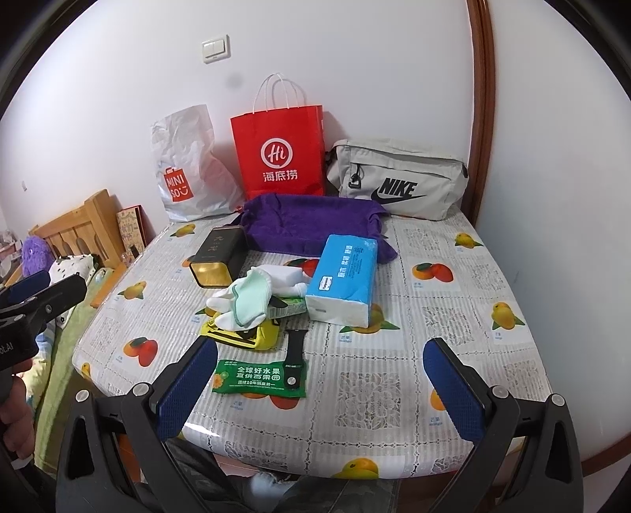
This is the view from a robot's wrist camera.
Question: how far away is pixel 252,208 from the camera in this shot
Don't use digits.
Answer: sixty-two centimetres

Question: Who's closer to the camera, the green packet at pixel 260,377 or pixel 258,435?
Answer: pixel 258,435

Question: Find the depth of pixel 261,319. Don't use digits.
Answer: thirty centimetres

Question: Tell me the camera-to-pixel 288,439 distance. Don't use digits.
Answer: twenty-three centimetres

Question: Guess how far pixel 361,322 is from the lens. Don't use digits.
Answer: thirty-four centimetres

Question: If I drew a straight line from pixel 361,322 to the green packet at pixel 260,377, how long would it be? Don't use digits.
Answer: sixteen centimetres

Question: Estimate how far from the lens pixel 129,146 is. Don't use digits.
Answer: sixty-four centimetres

